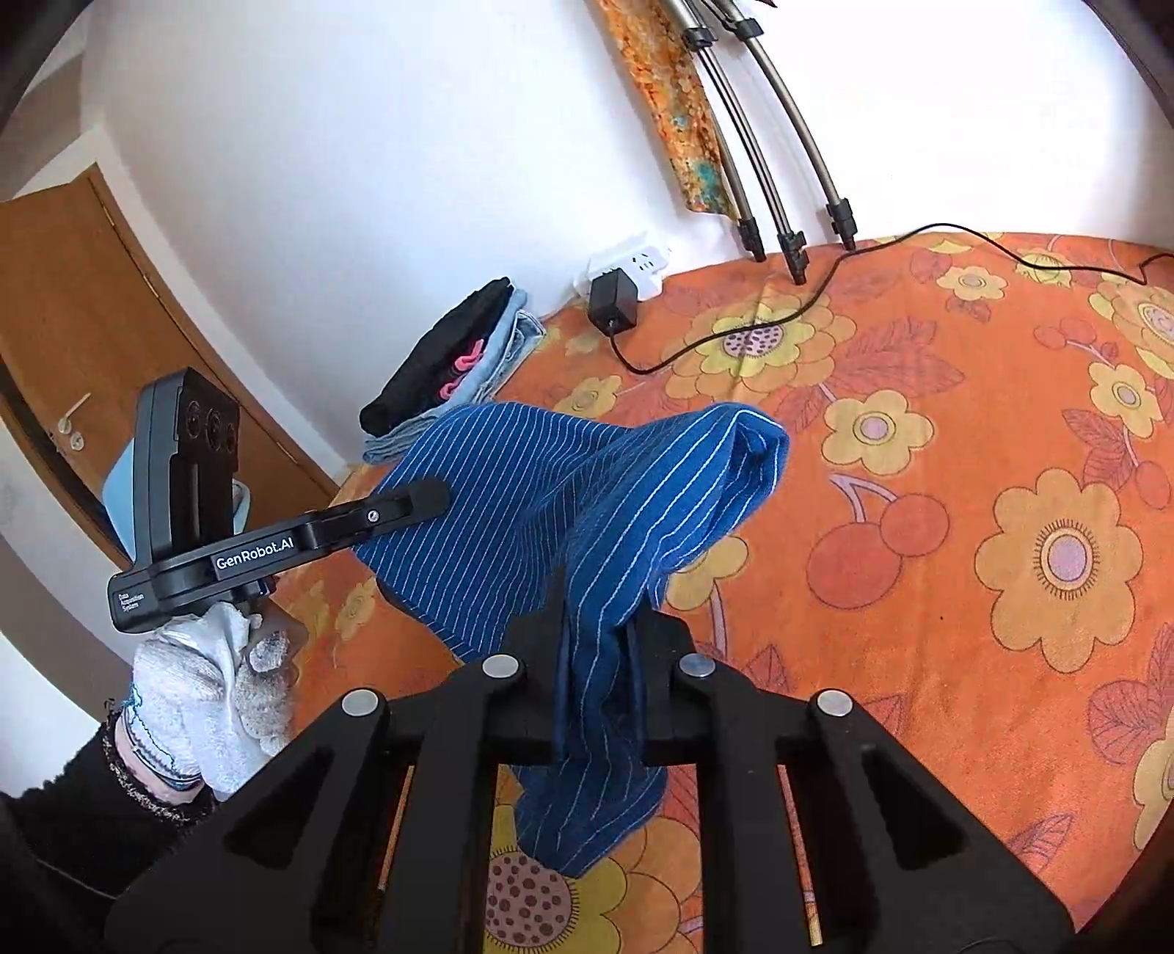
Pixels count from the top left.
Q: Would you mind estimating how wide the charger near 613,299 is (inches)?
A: Just about 2.0 inches.
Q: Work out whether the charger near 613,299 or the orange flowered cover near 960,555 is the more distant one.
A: The charger is further away.
